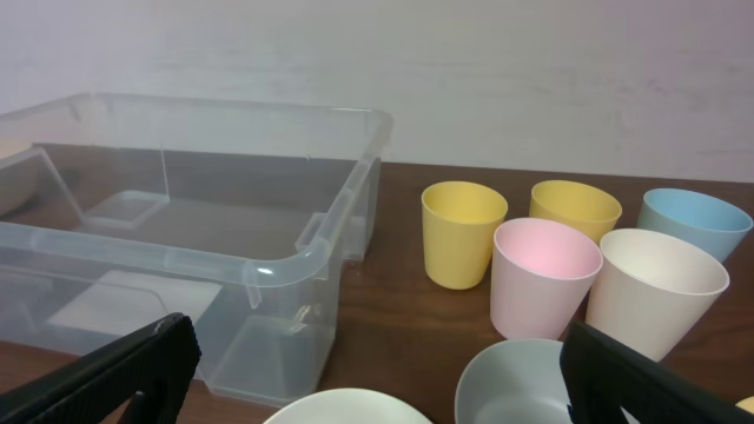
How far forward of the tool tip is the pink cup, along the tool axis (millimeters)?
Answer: 206 millimeters
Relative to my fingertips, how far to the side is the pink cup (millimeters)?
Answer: right by 144 millimeters
